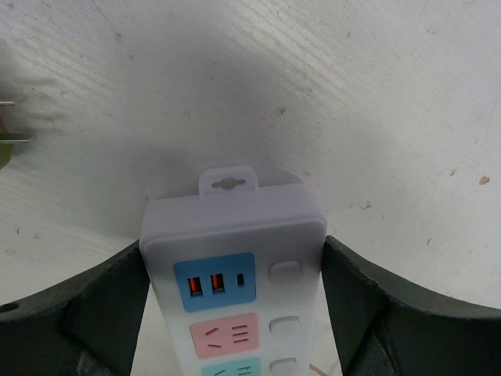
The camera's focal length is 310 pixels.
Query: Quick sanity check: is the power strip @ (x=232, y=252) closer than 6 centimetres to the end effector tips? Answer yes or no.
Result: Yes.
